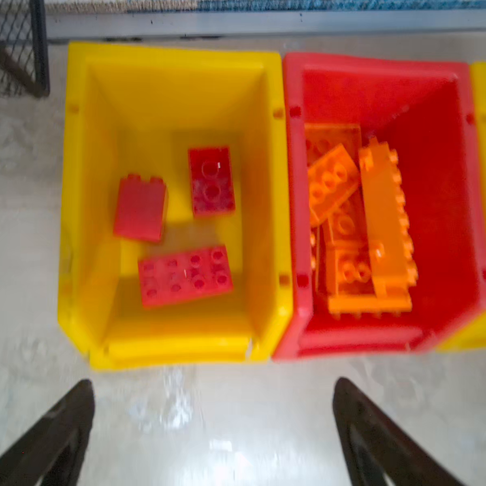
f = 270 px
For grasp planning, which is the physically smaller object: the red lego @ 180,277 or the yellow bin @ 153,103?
the red lego
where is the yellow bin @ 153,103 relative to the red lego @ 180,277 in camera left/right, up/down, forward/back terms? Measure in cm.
1.7 centimeters to the left; 11.3 centimeters up; 0.8 centimeters back
